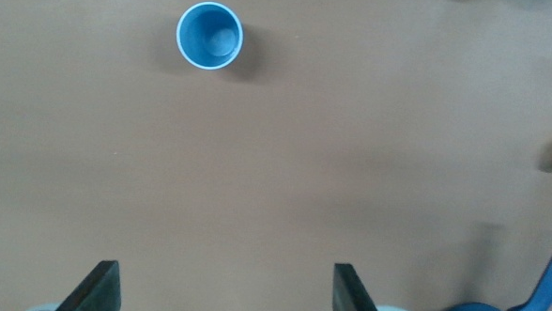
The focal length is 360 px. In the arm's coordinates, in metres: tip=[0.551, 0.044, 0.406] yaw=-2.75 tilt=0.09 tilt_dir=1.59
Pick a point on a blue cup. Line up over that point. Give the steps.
Blue cup: at (208, 29)
Spot straight below the gripper: (252, 126)
Gap right in the image ≈ -0.061 m
Gap up in the image ≈ 0.145 m
Image right, in the arm's axes = (cos(yaw), sin(yaw)) = (cos(-2.75), sin(-2.75)) = (-0.924, -0.382)
Image up, in the arm's axes = (-sin(yaw), cos(yaw)) = (0.382, -0.924)
Move = gap right × image right + gap up × image up = -0.061 × (-0.924, -0.382) + 0.145 × (0.382, -0.924) = (0.112, -0.111) m
Goal = tip + move = (0.551, 0.044) + (0.112, -0.111) = (0.663, -0.067) m
Distance to move = √(0.112² + (-0.111)²) = 0.158 m
Lined up to begin with (within 0.02 m)? 0.158 ≥ 0.02, so no
